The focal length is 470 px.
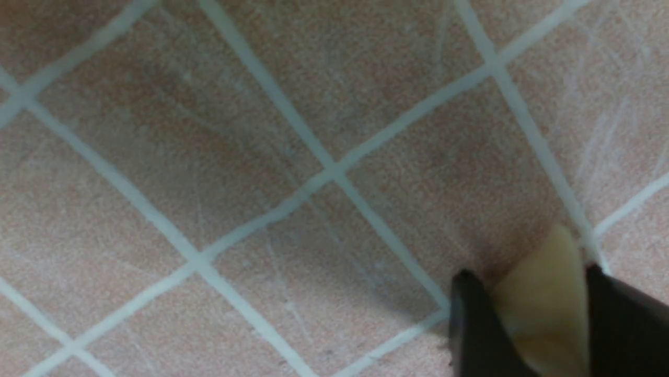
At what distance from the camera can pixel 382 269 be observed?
119mm

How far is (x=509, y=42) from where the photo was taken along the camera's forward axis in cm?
10.0

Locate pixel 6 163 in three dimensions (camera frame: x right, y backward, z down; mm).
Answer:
(-72, -101, -7)

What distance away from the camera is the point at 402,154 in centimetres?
10.8

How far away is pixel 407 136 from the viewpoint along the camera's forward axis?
106 millimetres

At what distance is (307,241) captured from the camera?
0.374 ft

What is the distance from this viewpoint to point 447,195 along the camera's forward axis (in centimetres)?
11.2

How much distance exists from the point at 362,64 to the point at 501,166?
1.58 inches

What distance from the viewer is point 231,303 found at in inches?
4.68

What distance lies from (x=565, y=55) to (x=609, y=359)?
6.3 centimetres

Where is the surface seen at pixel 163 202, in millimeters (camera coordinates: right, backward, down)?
(-41, -107, 1)

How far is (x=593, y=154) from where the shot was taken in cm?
11.2

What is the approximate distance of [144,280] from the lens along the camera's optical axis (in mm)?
114

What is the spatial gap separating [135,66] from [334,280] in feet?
0.215

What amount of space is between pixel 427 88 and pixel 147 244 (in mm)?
73

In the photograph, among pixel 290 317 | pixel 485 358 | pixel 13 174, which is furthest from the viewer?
pixel 290 317

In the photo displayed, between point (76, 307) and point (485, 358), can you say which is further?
point (76, 307)

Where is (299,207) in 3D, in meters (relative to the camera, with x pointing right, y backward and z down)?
(-0.010, -0.110, 0.002)

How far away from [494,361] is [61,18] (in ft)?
0.332

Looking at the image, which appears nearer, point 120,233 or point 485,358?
point 485,358

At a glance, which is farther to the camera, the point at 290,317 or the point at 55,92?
the point at 290,317

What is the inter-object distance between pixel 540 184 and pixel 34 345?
0.130 m

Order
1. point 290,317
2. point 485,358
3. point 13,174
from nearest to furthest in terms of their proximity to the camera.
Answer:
1. point 485,358
2. point 13,174
3. point 290,317
